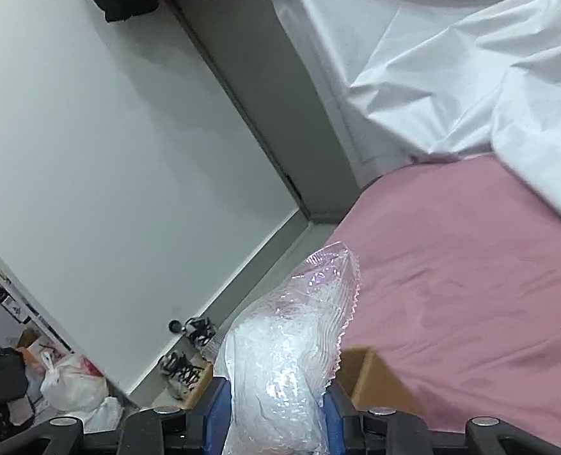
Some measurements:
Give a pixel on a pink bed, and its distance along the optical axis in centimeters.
552,365, 28.0 centimeters
